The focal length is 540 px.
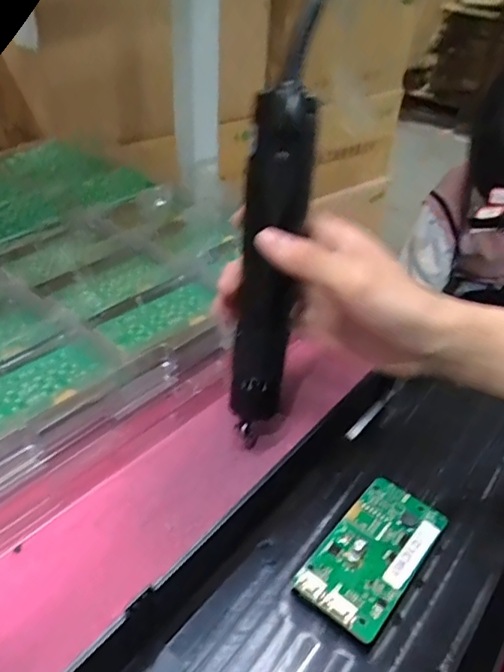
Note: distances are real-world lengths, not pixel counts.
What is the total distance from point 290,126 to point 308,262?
0.240 ft

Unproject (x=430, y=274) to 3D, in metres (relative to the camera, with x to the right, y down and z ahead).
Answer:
(0.386, -0.132, 1.162)

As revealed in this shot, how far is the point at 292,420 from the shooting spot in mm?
391

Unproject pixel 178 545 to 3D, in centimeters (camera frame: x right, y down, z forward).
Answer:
(-4.3, 12.3, 31.6)

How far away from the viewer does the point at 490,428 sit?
1.263ft

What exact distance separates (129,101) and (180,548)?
0.907 meters

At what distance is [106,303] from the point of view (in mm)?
417

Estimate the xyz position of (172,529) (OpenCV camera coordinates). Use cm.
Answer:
(-4.7, 11.6, 32.1)

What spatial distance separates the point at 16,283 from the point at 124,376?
15.5 centimetres

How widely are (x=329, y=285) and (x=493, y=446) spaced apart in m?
0.195

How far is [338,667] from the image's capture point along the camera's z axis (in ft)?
0.847

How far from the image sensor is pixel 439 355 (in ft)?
1.010

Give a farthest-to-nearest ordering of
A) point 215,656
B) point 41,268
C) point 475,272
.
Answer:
point 475,272, point 41,268, point 215,656

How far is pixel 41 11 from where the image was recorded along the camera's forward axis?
3.102 ft

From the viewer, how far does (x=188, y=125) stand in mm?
655

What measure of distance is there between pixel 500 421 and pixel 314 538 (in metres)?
0.163

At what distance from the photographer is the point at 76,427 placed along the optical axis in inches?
12.76

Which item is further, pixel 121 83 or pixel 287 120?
pixel 121 83

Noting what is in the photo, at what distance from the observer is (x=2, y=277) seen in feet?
1.464

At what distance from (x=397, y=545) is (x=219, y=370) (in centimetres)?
17.2

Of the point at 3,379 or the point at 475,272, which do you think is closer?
the point at 3,379

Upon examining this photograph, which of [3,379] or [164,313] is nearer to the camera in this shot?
[3,379]

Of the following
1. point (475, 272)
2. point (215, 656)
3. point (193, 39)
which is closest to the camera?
point (215, 656)
